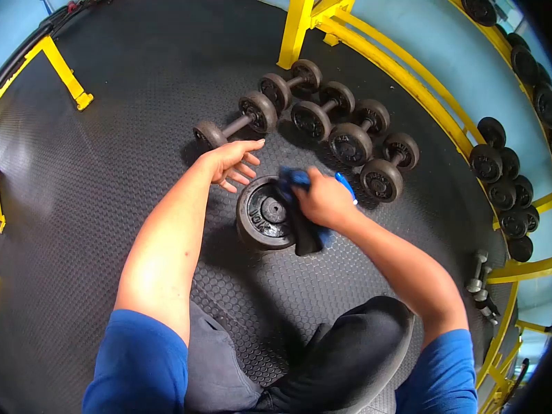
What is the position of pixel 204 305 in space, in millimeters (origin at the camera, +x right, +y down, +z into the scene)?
(-190, 276, 520)

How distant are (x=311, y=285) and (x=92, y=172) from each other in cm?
82.8

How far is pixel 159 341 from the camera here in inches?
5.21

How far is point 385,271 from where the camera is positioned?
0.883 feet

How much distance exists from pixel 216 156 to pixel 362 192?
1.729ft

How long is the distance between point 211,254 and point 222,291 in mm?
106

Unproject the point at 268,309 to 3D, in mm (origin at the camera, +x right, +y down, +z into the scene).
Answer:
(-17, 284, 545)

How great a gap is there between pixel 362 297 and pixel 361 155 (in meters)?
0.45

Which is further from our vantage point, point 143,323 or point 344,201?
point 344,201

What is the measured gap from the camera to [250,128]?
2.190ft

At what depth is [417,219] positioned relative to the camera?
0.71 metres

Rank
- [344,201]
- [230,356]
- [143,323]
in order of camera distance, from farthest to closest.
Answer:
[344,201] → [230,356] → [143,323]

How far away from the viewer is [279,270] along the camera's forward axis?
579 mm

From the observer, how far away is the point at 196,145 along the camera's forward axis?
0.64 m

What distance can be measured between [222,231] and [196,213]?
1.108ft

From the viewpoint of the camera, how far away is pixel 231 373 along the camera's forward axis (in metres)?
0.23

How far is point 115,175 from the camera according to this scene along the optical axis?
0.56 metres

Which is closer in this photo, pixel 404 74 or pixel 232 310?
pixel 232 310

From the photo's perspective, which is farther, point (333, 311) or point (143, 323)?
point (333, 311)

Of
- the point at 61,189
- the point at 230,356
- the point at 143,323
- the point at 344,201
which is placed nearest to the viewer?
the point at 143,323

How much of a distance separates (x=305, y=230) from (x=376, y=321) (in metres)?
0.21

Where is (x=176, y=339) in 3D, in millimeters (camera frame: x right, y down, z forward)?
(-87, 122, 150)

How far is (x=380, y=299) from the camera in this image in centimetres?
28.9
